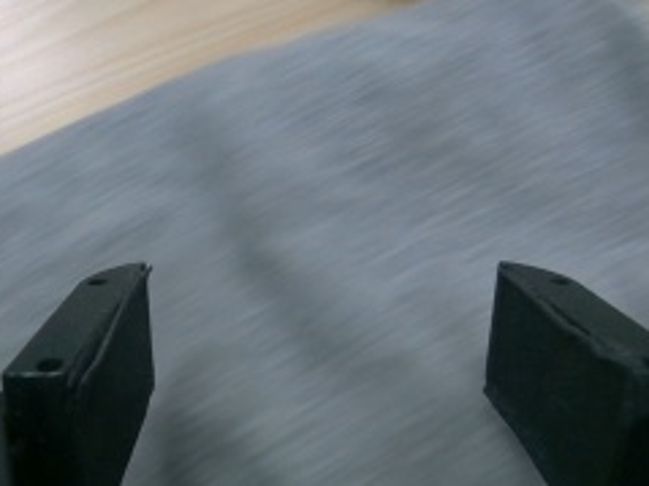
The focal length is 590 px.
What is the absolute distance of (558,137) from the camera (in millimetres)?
198

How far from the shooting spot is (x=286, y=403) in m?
0.14

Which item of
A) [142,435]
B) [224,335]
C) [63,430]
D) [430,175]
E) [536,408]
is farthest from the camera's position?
[430,175]

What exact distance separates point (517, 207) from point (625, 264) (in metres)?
0.03

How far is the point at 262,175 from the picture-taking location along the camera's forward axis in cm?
17.7

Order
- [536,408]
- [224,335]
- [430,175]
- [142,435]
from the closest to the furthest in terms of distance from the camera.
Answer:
[536,408] → [142,435] → [224,335] → [430,175]

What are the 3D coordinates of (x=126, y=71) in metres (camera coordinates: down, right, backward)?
(-0.059, -0.069, -0.201)

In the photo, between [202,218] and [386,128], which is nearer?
[202,218]

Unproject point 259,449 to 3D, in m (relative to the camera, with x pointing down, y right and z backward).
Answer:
(0.047, -0.015, -0.132)

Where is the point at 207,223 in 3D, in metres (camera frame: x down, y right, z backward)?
(-0.005, -0.034, -0.169)

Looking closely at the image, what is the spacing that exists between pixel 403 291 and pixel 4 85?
15.0 centimetres

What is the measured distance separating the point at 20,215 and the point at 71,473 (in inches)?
4.72

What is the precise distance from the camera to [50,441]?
0.219ft

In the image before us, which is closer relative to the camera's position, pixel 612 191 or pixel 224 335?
pixel 224 335

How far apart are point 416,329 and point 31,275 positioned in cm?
10.6

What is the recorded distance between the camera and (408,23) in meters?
0.22

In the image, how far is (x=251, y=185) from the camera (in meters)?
0.17

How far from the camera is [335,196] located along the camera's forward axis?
0.18 m

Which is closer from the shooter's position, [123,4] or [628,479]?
[628,479]

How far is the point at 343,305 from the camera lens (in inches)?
6.23

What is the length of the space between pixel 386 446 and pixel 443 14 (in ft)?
0.53

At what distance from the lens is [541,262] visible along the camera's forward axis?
0.562 feet

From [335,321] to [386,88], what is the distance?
0.09 meters
